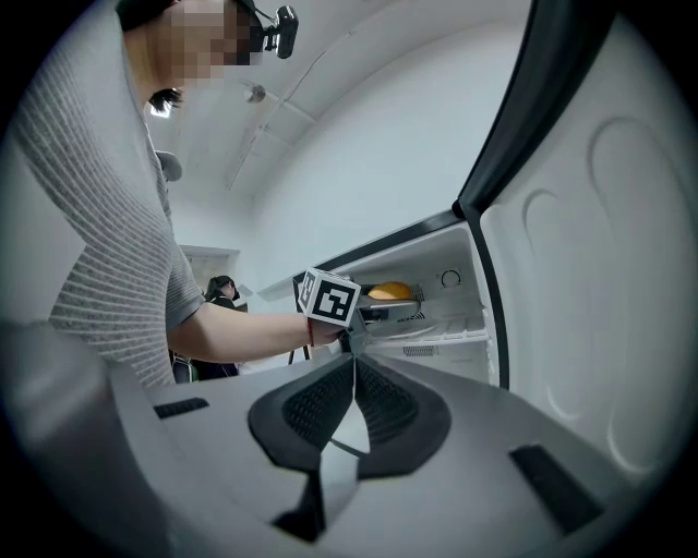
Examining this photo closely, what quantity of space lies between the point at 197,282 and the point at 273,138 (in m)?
2.514

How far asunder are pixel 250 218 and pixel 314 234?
1.713m

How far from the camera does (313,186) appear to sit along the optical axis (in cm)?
137.4

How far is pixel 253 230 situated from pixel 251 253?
349 mm

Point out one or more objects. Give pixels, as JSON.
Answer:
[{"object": "white wire shelf", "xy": [436, 327]}]

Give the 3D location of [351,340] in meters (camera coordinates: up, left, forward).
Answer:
(-0.106, -0.001, 0.256)

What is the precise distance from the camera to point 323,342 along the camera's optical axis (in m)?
0.256

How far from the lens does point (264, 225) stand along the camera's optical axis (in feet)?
6.502

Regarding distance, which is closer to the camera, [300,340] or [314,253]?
[300,340]

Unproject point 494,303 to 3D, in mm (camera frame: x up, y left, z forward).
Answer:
(-26, -129, 120)

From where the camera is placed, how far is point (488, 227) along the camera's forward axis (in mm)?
108

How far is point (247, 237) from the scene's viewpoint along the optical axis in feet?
7.364

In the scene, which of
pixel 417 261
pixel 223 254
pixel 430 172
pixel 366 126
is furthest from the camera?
pixel 223 254

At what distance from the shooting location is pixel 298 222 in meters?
1.496

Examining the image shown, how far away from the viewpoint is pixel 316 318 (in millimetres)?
227

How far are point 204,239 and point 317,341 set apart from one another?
2544mm

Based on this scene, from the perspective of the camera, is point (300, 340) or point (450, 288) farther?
point (450, 288)

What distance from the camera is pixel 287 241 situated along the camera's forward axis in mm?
1604
